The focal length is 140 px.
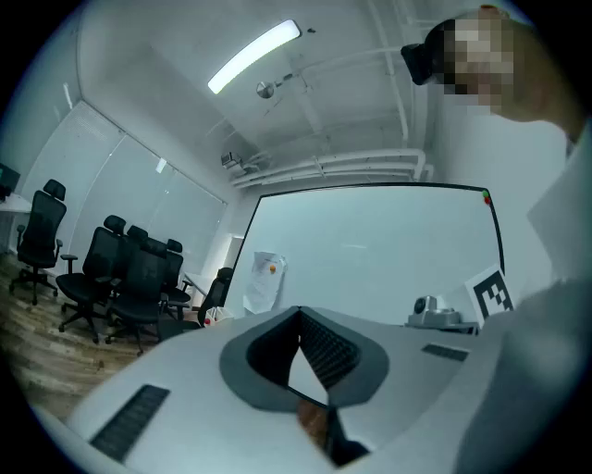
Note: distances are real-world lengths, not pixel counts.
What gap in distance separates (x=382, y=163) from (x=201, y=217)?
302.2 cm

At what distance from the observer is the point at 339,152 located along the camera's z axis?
7.243 feet

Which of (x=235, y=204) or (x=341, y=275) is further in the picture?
(x=235, y=204)

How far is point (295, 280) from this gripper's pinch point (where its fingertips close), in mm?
454

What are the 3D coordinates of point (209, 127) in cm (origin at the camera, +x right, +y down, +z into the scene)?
(-169.8, -213.7, 202.5)

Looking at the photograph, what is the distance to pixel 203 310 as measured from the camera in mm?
1249

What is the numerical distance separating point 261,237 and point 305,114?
2067mm

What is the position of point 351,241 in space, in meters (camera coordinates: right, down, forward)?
(0.201, 0.014, 0.502)

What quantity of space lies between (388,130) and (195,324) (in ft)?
11.603

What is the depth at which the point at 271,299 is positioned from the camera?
56.2 cm

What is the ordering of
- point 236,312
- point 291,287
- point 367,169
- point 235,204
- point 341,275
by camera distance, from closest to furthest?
1. point 341,275
2. point 291,287
3. point 236,312
4. point 367,169
5. point 235,204

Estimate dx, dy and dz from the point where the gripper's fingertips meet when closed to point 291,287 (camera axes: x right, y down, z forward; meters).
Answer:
(-0.030, 0.149, 0.435)

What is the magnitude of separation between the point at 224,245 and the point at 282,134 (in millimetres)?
2483

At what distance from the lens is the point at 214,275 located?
8.542 ft

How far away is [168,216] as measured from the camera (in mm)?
1831

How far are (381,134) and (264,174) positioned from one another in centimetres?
199.2

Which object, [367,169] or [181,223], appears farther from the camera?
[181,223]

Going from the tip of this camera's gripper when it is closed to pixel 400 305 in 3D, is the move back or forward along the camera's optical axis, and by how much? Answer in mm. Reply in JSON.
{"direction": "forward", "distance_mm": 237}

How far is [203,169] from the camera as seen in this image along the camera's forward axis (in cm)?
219.8

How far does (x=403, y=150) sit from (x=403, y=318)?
1674 mm

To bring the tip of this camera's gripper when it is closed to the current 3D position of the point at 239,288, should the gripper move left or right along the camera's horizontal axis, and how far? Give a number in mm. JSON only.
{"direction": "left", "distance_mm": 314}

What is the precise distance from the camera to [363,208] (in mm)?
519

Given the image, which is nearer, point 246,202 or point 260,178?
point 260,178

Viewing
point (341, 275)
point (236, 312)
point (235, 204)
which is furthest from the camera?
point (235, 204)

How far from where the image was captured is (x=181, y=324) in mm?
1059

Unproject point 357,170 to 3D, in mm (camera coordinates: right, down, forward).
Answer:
(809, -897, 1691)

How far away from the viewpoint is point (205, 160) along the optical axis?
7.203 feet
